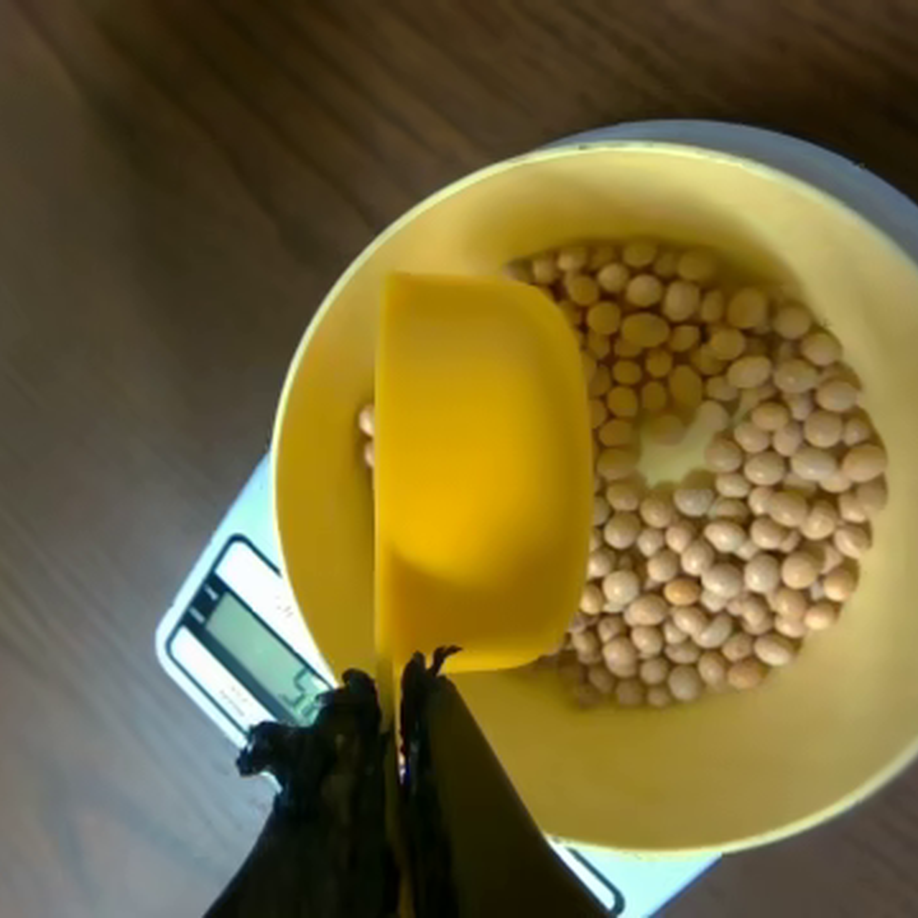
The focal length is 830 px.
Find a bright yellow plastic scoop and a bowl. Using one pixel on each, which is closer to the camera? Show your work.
Bright yellow plastic scoop: pixel (480, 383), depth ≈ 11.8 cm
Bowl: pixel (712, 776), depth ≈ 14.8 cm
Comparison: 11.8 < 14.8
Closer: bright yellow plastic scoop
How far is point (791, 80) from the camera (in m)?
0.190
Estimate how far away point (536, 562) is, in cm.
11.8
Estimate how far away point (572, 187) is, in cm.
14.2
